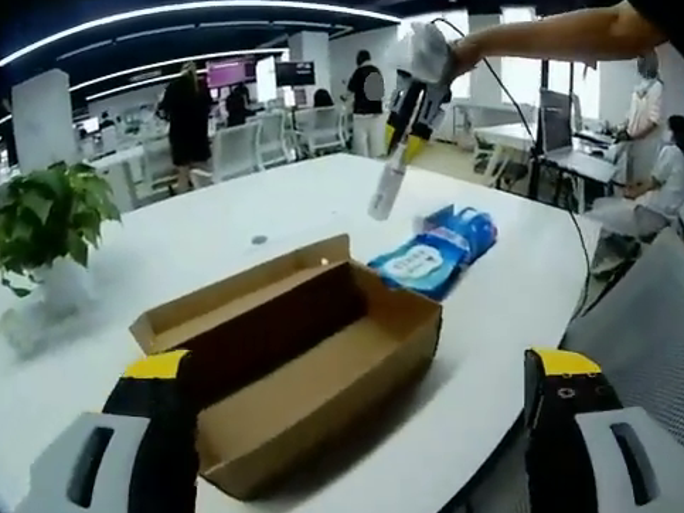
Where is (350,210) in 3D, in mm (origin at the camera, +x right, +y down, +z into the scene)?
(22, -121, 783)

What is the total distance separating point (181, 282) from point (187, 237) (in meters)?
0.22

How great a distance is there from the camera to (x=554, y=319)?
0.37 m

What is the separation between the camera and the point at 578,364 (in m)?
0.08

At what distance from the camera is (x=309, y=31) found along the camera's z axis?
5.35 metres

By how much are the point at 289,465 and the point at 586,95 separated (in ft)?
16.32

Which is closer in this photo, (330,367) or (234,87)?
(330,367)

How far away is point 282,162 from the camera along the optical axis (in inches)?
112.42

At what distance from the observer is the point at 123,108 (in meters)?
4.51

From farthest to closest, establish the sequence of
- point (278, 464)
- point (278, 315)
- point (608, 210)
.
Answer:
point (608, 210) > point (278, 315) > point (278, 464)

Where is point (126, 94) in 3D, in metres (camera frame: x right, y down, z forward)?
(-4.679, -3.208, 4.415)

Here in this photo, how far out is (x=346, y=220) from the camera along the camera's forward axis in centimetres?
73.0

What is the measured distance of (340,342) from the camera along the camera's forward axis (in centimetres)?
39.7

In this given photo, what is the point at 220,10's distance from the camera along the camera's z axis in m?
3.40

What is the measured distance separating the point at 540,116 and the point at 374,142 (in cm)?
334.6

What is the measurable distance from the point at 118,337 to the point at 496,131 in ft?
8.54

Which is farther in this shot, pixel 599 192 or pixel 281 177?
pixel 599 192

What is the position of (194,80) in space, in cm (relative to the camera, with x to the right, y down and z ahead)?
(-137.3, -153.4, 212.2)

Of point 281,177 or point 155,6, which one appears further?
point 155,6

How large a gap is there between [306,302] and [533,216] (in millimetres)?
647

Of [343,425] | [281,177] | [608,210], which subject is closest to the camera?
[343,425]

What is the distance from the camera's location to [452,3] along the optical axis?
359.3 centimetres

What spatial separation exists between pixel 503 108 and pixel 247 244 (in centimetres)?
485.7
